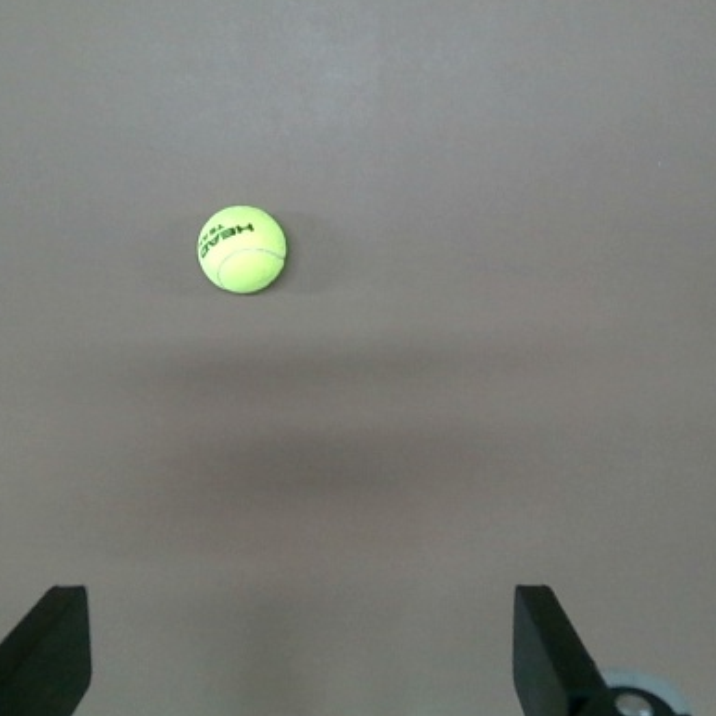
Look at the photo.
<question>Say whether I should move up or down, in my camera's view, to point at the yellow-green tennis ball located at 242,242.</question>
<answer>Up</answer>
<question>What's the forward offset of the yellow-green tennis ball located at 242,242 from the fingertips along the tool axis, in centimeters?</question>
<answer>36.7 cm</answer>
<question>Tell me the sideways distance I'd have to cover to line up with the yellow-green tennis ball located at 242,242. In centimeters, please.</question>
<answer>Left: 6.8 cm</answer>
